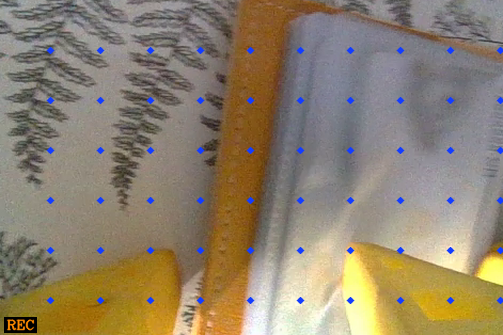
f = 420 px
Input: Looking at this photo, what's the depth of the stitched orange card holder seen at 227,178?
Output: 9.5 cm
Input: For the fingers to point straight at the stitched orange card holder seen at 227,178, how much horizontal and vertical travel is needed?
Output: Left by 0.7 cm, up by 1.7 cm
